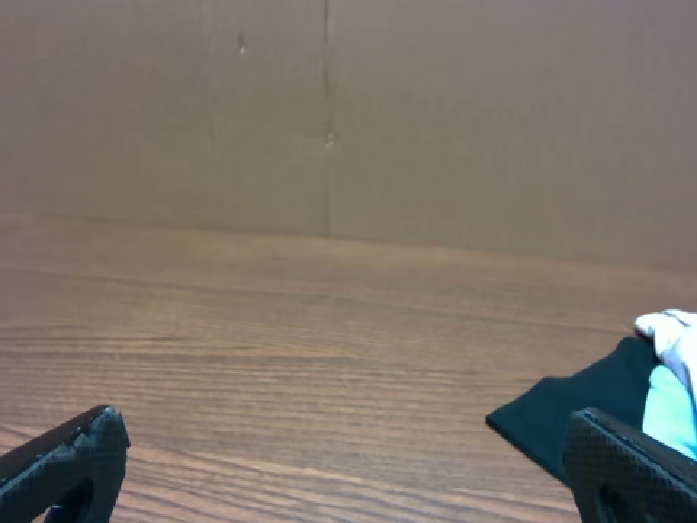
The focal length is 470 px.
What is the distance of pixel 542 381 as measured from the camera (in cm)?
37.8

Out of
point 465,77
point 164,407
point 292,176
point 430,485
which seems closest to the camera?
point 430,485

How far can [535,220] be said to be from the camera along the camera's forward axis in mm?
593

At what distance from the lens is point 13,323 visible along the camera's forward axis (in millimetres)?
442

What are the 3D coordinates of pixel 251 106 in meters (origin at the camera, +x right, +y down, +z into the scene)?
(-0.118, -0.190, 0.574)

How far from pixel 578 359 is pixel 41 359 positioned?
46.8cm

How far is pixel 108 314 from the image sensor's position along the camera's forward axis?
1.517 feet

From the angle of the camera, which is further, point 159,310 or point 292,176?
point 292,176

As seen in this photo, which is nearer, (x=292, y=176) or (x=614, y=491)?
(x=614, y=491)

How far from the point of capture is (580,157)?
55.2cm

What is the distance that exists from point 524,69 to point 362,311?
32.1cm

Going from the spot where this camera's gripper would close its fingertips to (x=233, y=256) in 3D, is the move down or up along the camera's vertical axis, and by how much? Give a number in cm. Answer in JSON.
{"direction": "up", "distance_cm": 4.1}

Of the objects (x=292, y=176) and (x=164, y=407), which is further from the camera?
(x=292, y=176)

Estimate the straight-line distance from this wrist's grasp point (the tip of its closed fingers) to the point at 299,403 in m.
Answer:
0.278

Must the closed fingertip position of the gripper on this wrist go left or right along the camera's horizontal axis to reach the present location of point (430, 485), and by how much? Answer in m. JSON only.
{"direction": "right", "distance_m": 0.053}

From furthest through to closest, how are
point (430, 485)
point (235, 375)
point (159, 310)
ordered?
point (159, 310), point (235, 375), point (430, 485)

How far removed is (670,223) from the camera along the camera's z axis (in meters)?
0.572

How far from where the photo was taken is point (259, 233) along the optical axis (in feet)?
2.138

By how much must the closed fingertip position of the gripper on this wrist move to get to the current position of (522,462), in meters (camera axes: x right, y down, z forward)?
(0.118, 0.101, 0.221)

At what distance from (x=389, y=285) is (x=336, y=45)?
27.8 centimetres

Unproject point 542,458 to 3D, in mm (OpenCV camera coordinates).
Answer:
(130, 132, 315)

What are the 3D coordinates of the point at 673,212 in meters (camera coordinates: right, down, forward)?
(0.392, -0.059, 0.567)

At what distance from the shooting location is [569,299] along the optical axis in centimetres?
51.1

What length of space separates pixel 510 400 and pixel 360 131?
35.3 centimetres

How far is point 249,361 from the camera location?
1.326 feet

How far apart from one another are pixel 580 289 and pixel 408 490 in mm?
344

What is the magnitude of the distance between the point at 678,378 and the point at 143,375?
0.408 m
